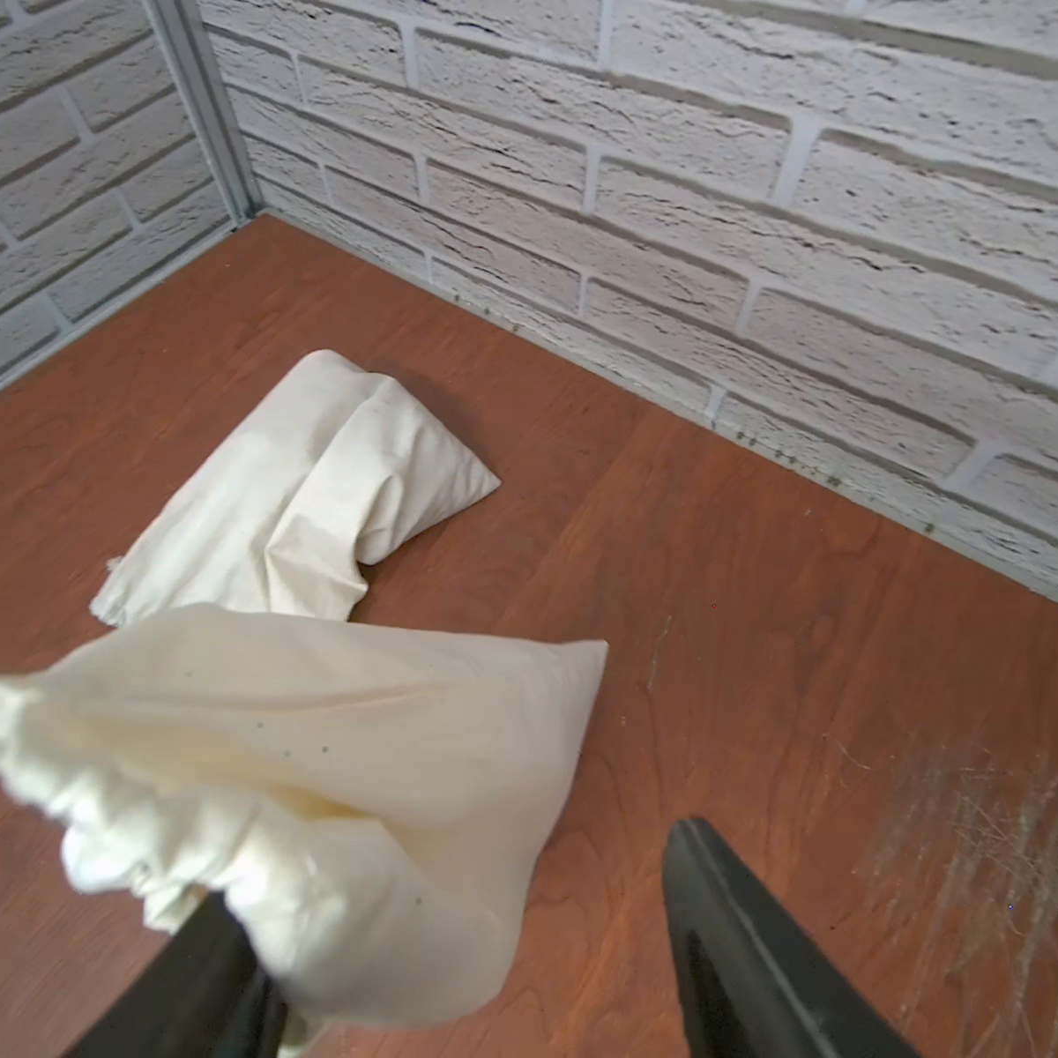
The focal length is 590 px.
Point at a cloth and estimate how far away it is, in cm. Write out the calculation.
Pixel: (339, 468)
Edges: (206, 460), (355, 602)
Size in pixels = √((355 − 206)² + (602 − 460)²) = 206 px
Physical size ≈ 13.4 cm
Depth = focal length × physical size ÷ size in pixels = 590 × 13.4 ÷ 206 = 38.4 cm
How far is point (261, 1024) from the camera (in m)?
0.07
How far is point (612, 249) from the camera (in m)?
0.47
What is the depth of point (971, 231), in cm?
32.8
